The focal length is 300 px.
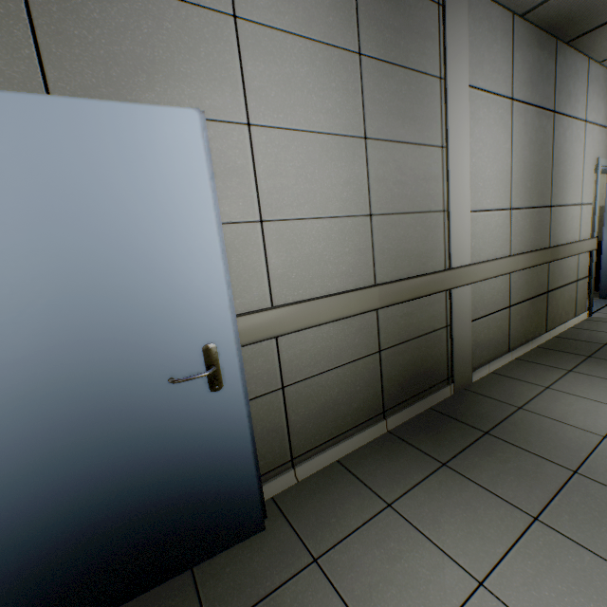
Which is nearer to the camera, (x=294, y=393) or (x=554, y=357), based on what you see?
(x=294, y=393)

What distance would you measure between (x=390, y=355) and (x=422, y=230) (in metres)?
1.00

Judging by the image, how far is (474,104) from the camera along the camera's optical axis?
2.57 m

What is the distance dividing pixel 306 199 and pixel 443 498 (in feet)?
6.13

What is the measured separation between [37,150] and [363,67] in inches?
72.4

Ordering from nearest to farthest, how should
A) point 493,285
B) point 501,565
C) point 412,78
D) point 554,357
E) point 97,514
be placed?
point 97,514, point 501,565, point 412,78, point 493,285, point 554,357

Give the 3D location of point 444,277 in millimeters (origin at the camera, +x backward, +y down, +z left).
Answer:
(-2492, -214, -1157)

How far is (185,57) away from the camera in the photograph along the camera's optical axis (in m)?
1.39

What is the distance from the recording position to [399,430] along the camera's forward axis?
2.34 meters

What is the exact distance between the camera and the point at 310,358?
192cm

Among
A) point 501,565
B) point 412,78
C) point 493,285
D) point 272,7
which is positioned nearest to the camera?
point 501,565

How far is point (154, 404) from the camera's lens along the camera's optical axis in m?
1.28

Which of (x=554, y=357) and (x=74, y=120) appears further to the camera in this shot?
(x=554, y=357)

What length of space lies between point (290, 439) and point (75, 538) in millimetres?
1081

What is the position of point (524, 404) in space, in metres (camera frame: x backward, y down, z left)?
(-2.48, 0.83, -1.81)

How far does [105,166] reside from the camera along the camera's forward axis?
1113mm

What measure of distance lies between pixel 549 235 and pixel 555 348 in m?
1.32

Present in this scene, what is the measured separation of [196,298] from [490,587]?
172 centimetres

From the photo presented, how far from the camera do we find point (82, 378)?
3.79ft

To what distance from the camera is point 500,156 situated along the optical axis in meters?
2.85

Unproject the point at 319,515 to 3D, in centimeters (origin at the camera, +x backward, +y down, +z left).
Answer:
(-168, 117, -9)

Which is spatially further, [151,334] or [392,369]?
[392,369]

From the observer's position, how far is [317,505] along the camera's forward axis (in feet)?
5.71
